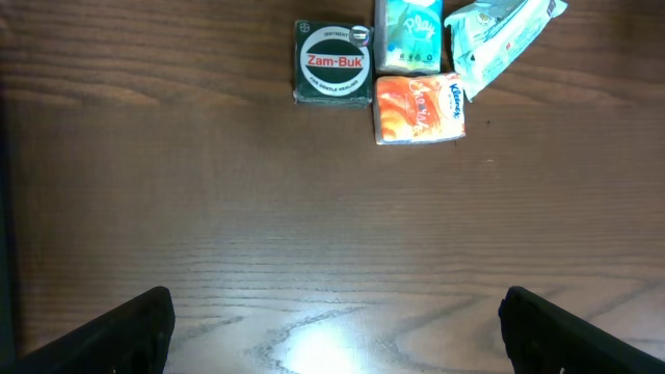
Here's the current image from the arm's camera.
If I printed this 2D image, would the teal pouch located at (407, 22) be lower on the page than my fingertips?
no

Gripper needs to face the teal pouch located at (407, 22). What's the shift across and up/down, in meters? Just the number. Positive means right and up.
[+0.058, +0.073]

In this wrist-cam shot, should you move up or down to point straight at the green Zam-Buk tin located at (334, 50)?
up

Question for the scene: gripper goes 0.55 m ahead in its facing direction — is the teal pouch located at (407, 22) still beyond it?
no

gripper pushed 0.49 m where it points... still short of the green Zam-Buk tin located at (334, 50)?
no

